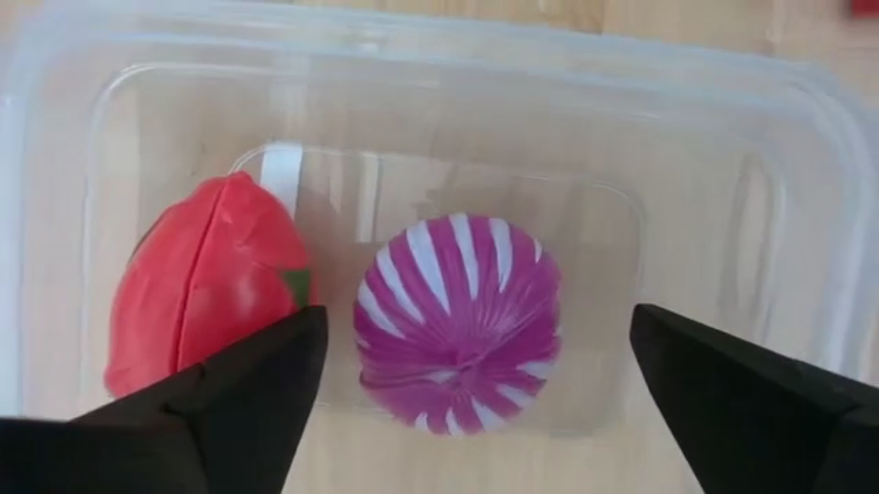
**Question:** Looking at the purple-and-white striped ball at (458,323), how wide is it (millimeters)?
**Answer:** around 50 millimeters

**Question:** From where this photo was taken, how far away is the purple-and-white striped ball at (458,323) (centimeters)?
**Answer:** around 10.3 centimeters

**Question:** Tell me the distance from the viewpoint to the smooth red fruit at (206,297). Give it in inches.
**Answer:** around 3.9 inches

